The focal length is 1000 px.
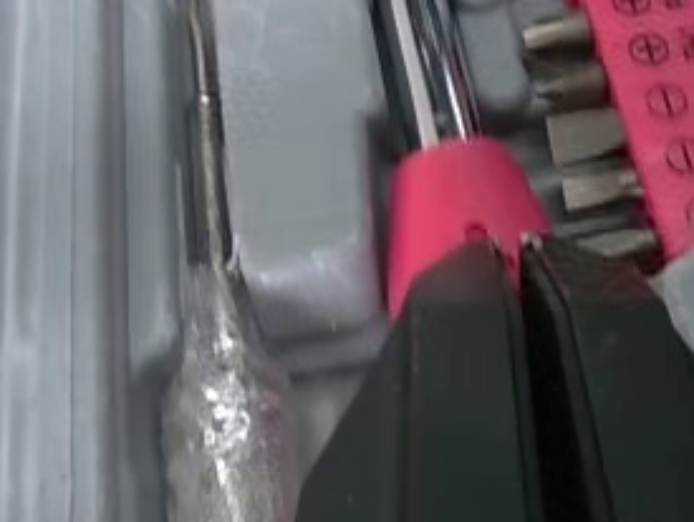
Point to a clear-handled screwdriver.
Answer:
[215,414]

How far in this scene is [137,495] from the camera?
0.11 metres

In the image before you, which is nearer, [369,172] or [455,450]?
[455,450]

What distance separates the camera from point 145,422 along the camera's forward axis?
11.2cm

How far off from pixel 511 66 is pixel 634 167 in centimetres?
2.4

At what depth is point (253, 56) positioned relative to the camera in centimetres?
12.5

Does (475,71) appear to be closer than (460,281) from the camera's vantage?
No

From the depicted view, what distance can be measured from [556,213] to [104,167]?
55mm

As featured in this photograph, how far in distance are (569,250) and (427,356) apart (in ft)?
0.09

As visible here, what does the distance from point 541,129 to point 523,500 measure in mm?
71

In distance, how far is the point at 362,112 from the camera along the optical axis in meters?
0.12

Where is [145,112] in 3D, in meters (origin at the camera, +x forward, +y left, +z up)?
(0.128, 0.026, 0.019)

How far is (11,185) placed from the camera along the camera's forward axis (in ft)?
0.40

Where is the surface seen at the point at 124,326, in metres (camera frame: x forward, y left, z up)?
(0.115, 0.025, -0.007)

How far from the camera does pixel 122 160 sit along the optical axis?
125mm

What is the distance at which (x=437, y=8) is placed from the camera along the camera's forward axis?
0.13 m

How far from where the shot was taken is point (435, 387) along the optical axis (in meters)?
0.07

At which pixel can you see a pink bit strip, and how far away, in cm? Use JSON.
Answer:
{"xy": [657, 64], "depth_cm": 11.4}
